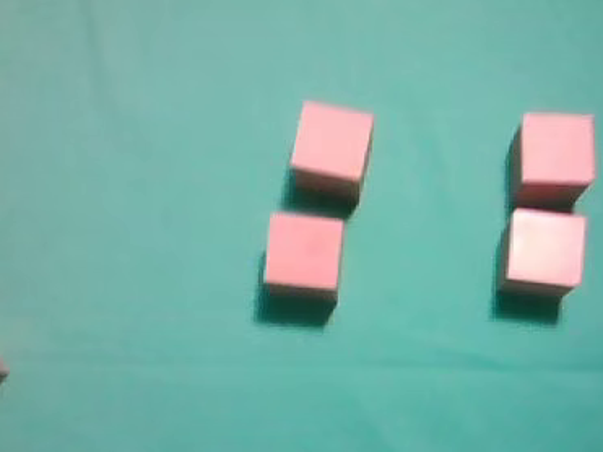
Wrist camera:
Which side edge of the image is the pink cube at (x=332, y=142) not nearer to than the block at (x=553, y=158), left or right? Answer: right
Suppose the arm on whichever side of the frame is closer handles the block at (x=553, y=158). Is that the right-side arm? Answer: yes
